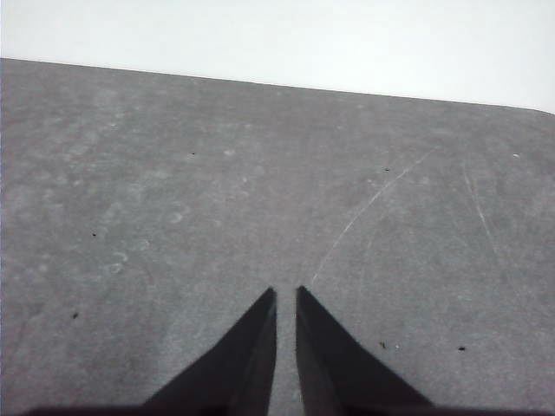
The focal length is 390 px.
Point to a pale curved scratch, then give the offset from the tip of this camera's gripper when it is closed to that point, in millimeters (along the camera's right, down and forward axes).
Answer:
(351, 223), offset (62, -14, 245)

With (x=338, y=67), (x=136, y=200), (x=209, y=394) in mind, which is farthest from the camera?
(x=338, y=67)

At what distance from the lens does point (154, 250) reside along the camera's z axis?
12.20 inches

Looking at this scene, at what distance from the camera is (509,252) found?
354mm

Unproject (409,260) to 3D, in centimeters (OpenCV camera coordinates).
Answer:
(10.6, 4.5, 33.0)

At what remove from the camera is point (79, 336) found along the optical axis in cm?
23.7

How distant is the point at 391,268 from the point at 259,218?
123 mm

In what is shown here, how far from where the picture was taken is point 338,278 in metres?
0.303

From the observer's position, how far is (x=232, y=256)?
0.313 m

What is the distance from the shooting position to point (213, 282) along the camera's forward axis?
28.7 cm

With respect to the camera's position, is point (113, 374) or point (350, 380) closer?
point (350, 380)

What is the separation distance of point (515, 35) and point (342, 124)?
31.4 centimetres

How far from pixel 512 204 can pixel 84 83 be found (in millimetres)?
616

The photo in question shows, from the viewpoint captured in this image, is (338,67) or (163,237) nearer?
(163,237)

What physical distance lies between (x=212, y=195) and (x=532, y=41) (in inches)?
22.59

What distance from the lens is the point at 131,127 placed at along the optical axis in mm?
493

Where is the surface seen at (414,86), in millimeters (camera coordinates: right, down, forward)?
(221, -206, 669)

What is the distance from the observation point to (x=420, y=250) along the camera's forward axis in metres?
0.343
